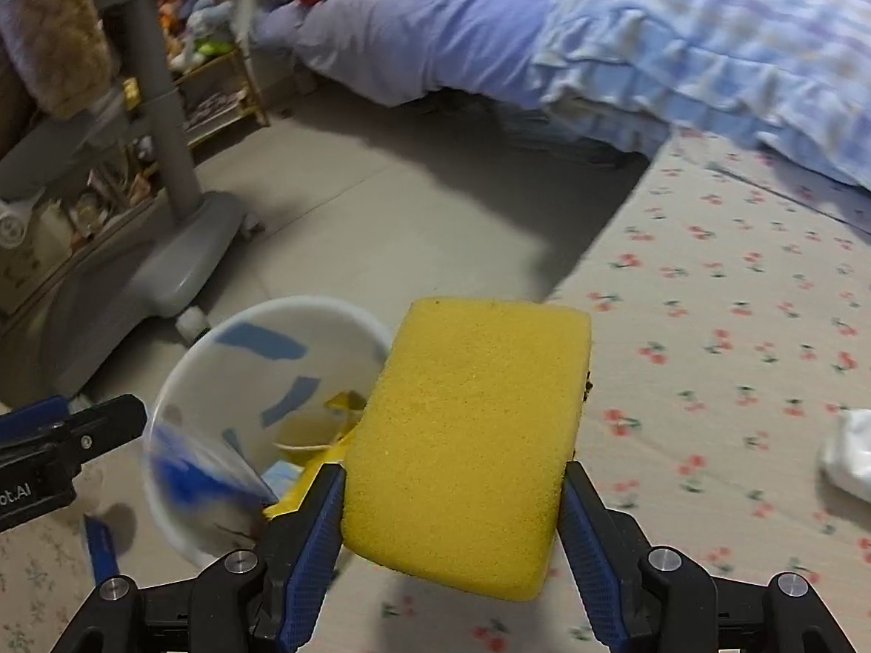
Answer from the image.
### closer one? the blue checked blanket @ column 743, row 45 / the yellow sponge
The yellow sponge.

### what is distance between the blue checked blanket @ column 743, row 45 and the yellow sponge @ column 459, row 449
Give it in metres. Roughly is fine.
0.42 m.

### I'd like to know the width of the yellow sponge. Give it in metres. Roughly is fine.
0.06 m.

